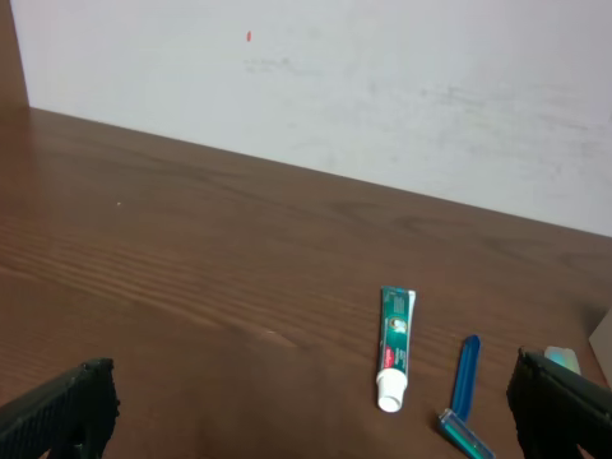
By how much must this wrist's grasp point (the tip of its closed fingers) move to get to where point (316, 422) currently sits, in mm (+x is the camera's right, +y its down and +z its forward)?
(8, 94, 178)

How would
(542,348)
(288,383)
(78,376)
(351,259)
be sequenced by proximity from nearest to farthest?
(78,376), (288,383), (542,348), (351,259)

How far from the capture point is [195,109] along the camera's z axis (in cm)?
61.7

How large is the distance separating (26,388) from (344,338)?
0.743 feet

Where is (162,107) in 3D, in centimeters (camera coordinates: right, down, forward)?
(-21.7, -18.4, 62.6)

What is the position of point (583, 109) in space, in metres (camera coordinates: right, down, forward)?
(0.350, -0.152, 0.518)

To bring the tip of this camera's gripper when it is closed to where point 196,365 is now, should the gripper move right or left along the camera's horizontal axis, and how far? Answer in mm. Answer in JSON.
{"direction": "left", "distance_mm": 78}

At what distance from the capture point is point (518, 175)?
0.575 meters

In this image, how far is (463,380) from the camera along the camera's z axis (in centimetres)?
31.8

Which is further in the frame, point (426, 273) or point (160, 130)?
point (160, 130)

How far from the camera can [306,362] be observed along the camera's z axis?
315mm

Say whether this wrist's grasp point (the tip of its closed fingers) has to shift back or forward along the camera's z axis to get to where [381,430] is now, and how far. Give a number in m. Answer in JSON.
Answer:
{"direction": "forward", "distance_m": 0.181}

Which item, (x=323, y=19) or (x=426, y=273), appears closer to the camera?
(x=426, y=273)

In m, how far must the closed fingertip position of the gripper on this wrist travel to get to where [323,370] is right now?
0.228

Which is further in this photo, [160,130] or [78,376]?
[160,130]

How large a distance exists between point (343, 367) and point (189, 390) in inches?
4.49

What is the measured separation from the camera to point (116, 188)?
491mm

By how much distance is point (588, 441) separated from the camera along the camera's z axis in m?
0.070

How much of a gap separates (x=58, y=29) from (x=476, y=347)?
2.252 feet

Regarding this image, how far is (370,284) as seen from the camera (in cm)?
41.0

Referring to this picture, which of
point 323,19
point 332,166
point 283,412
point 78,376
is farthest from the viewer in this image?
point 332,166

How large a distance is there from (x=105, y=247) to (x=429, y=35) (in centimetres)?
44.6

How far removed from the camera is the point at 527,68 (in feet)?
1.668

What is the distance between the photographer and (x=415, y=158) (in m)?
0.591

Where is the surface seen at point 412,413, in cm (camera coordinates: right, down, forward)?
(7.5, 13.0, 29.1)

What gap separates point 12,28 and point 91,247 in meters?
0.447

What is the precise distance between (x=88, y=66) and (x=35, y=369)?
1.652 feet
